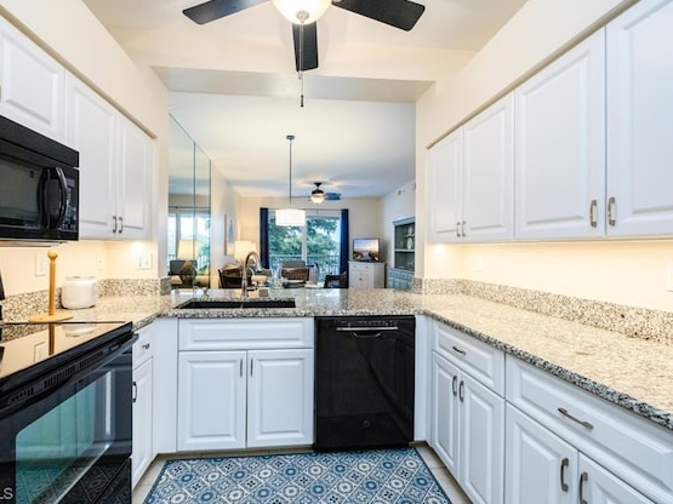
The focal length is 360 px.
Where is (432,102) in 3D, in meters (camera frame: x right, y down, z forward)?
(0.68, -1.08, 2.62)

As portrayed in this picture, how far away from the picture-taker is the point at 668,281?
140 cm

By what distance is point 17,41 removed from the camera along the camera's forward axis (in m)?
1.23

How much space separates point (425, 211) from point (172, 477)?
92.4 inches

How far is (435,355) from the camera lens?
2039 mm

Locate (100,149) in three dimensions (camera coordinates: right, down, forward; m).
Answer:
(-1.21, -0.52, 1.75)

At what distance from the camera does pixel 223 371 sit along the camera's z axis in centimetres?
198

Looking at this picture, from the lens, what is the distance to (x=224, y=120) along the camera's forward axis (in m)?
3.69

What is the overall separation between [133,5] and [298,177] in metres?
4.43

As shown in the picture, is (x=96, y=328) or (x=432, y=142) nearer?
(x=96, y=328)

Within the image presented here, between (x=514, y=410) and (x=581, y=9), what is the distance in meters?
1.51

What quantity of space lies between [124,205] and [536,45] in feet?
7.28

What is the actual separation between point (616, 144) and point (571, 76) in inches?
14.8

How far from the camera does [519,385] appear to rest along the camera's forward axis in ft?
4.39

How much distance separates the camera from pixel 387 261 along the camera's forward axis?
333 inches

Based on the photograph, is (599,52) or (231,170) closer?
(599,52)

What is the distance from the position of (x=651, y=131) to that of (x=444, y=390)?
142cm

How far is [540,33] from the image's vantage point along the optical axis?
62.9 inches

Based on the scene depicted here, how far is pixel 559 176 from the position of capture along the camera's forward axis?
150cm

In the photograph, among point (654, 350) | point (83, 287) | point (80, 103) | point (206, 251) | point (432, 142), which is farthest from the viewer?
point (206, 251)

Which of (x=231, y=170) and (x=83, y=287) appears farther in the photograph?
(x=231, y=170)

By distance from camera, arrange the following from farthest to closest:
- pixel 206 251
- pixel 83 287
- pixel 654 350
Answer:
1. pixel 206 251
2. pixel 83 287
3. pixel 654 350

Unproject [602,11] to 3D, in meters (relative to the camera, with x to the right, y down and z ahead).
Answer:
(0.92, -0.84, 1.29)
